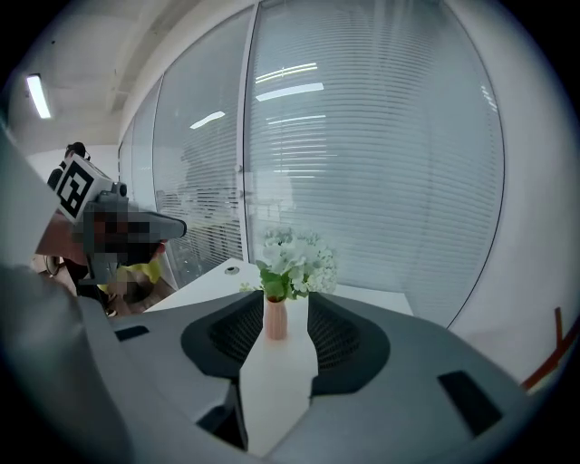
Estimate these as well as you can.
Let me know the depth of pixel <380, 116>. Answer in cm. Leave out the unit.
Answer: 31.8
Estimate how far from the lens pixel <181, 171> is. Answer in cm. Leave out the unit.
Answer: 72.1
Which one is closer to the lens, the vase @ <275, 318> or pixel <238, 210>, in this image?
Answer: vase @ <275, 318>
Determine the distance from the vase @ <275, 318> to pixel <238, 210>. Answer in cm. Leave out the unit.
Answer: 47.0
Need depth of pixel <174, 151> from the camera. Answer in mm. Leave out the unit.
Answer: 710
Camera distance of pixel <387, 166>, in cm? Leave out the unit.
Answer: 35.8
